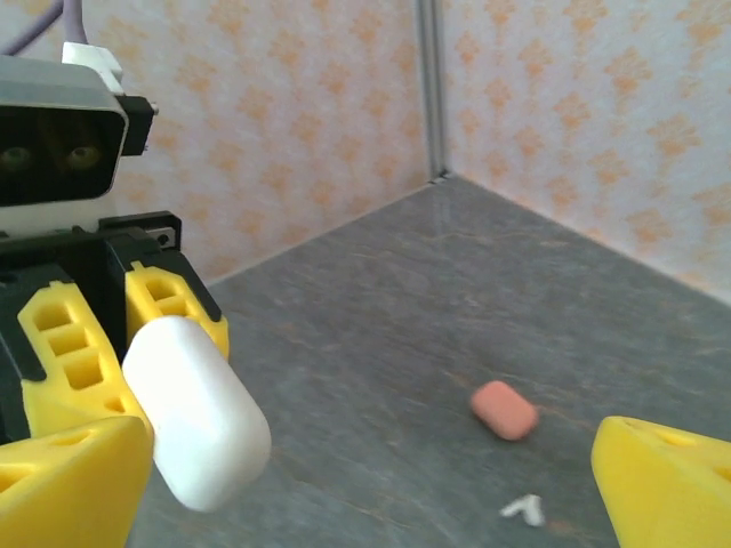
What's the z-distance of the pink case at pixel (503,410) from the camera? Measure in centimeters. Return JSON.
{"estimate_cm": 42.9}
In the actual world, the pink case at pixel (503,410) is how far from point (523,190)? Measure in centimeters. Return JSON.
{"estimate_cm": 45.1}
Judging from the image, how far is point (427,137) from point (3,384)? Measure in centimeters. Return JSON.
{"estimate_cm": 84.4}
Find the depth of point (554,501). Measure in centimeters. Return JSON.
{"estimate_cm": 37.5}
